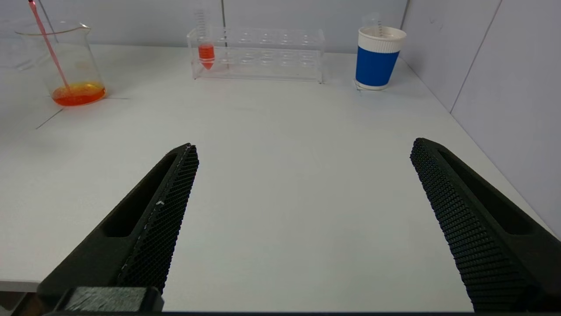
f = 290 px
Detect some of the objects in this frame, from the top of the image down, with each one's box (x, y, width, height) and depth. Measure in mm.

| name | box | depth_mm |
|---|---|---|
| glass beaker | [16, 21, 90, 85] | 417 |
| blue and white paper cup | [355, 26, 51, 64] | 461 |
| clear plastic tube rack | [187, 28, 138, 55] | 595 |

